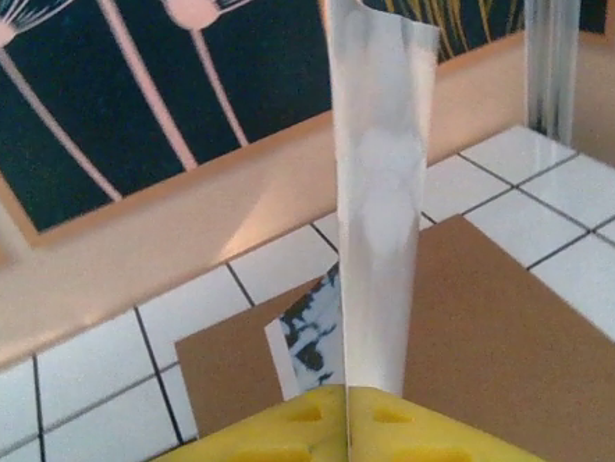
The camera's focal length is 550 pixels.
From the lens, the surface at x=66, y=157 is about 46.8 centimeters away.
The surface at x=162, y=324 is at a depth of 52.9 centimeters.
For the surface at x=34, y=238 versus the surface at x=505, y=128, the deeper object is the surface at x=505, y=128.
The surface at x=394, y=3 has a depth from the camera of 53.2 centimeters.
